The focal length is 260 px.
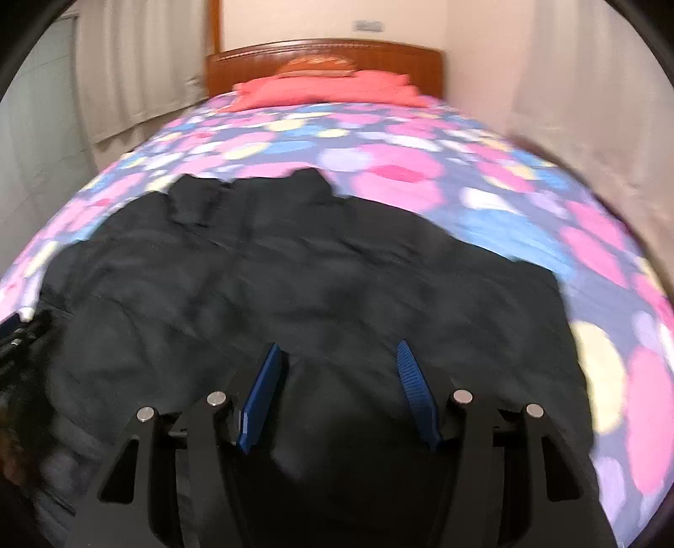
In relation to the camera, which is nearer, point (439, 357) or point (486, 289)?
point (439, 357)

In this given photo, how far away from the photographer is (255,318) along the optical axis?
15.0cm

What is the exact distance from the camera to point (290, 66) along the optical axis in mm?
854

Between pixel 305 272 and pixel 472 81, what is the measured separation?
4.323ft

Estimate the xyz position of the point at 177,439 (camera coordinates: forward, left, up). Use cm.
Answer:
(5.5, 4.9, -4.7)

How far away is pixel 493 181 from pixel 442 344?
1.139ft

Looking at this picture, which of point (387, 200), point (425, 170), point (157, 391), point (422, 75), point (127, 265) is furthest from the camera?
point (422, 75)

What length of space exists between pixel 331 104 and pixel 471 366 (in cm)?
102.0

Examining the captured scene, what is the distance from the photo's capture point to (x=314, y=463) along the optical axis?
0.086 meters

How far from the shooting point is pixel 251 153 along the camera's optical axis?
40.4 centimetres

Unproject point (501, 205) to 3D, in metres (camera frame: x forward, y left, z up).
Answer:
(0.285, -0.215, 0.103)

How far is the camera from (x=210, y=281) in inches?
6.61

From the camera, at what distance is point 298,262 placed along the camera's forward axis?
18.0 cm

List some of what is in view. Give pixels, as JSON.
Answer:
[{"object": "pale wall", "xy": [590, 127]}]

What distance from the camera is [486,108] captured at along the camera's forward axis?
0.778 metres

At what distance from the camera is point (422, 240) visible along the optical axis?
0.196 m

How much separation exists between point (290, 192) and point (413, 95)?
106.9 centimetres

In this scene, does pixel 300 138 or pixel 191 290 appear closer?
pixel 191 290
